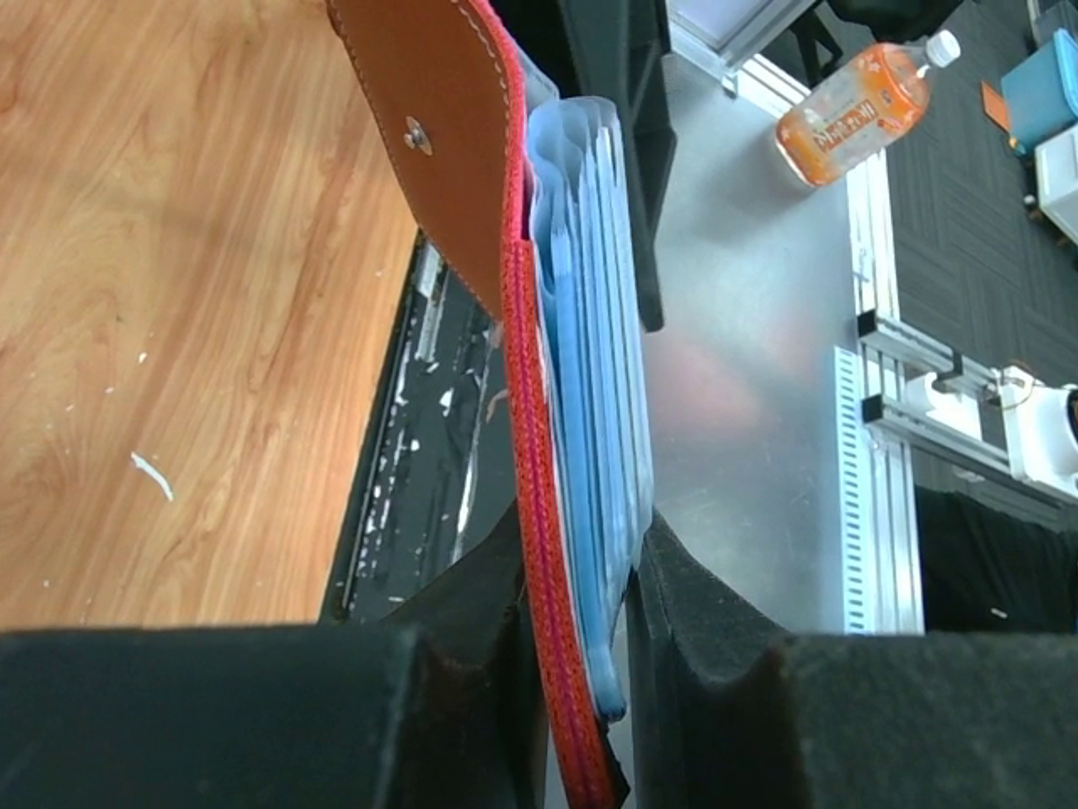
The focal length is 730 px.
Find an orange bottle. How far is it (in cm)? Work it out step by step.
Pixel: (858, 113)
Opposite edges: (845, 66), (900, 137)
Span in pixels = sqrt((900 - 845)**2 + (137 - 66)**2) = 90 px
True span ~ 9.6 cm
Depth = focal length * true span / span in pixels = 730 * 9.6 / 90 = 77.9 cm
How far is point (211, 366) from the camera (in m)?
0.446
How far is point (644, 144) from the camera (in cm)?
18.2
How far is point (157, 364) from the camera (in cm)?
42.9
